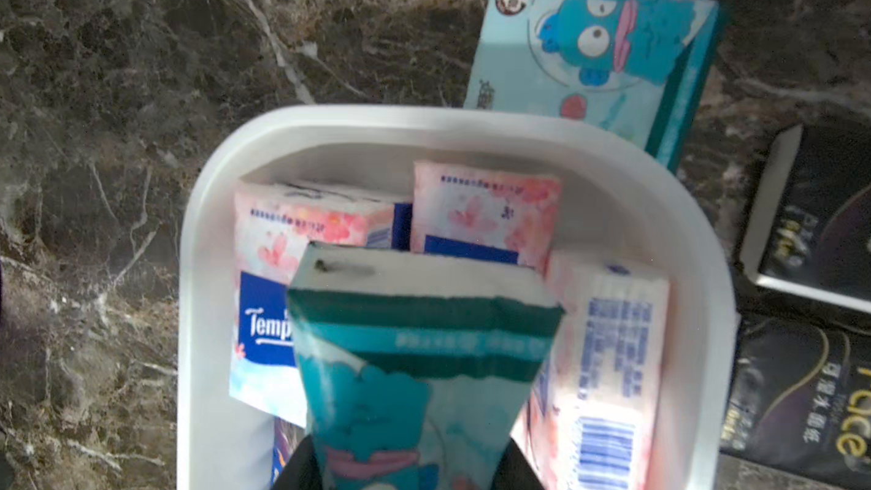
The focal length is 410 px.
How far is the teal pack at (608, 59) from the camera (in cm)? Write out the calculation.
True size ~ 7.0 cm
Edges: (483, 22), (702, 88)
Size in pixels = sqrt((702 - 483)**2 + (88 - 22)**2) = 229 px
Depth = focal length * true size / size in pixels = 410 * 7.0 / 229 = 12.5 cm
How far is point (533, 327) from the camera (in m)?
0.064
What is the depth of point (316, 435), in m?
0.069
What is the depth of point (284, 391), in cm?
13.9
